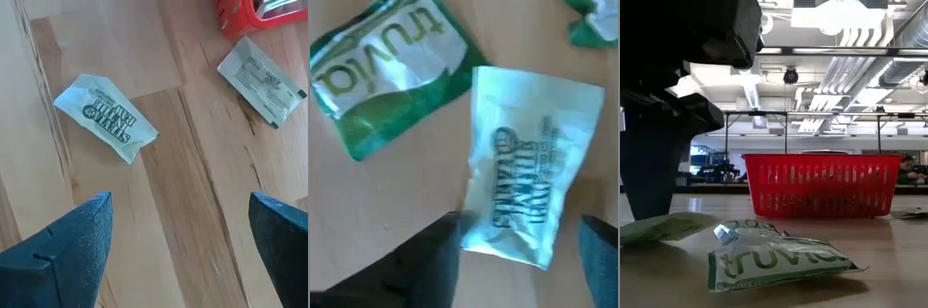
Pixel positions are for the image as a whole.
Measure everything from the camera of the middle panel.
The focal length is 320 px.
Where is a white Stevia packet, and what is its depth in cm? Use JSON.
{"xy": [529, 168], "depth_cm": 10.5}
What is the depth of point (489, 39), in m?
0.100
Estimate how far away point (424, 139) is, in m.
0.105
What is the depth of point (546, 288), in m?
0.115
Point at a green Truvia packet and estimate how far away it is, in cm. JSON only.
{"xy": [380, 76], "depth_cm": 9.6}
